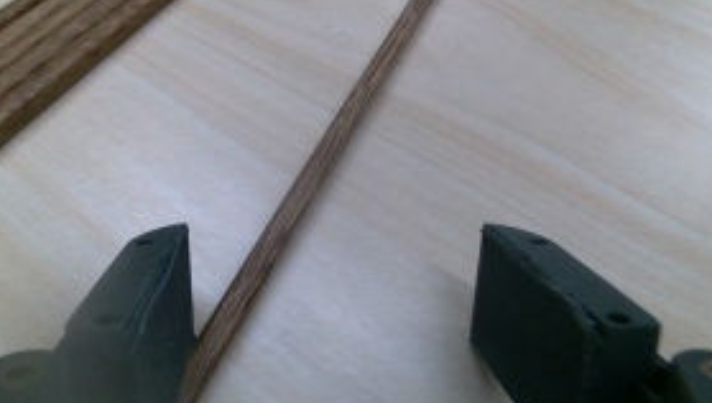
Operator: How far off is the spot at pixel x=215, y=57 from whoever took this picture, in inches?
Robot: Relative to the camera, the spot at pixel x=215, y=57 sits at a depth of 5.5 inches.
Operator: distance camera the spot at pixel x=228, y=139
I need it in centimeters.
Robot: The estimated depth of the spot at pixel x=228, y=139 from the camera is 12.7 centimeters.
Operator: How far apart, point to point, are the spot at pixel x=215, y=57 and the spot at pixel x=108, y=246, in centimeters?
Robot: The vector from the spot at pixel x=215, y=57 to the spot at pixel x=108, y=246 has a length of 5.7 centimeters.
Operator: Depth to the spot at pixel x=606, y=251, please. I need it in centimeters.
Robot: The distance between the lens and the spot at pixel x=606, y=251 is 12.2 centimeters.
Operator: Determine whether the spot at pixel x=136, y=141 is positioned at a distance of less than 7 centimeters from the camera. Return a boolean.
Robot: False
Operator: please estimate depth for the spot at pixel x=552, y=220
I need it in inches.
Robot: Relative to the camera, the spot at pixel x=552, y=220 sits at a depth of 4.9 inches.
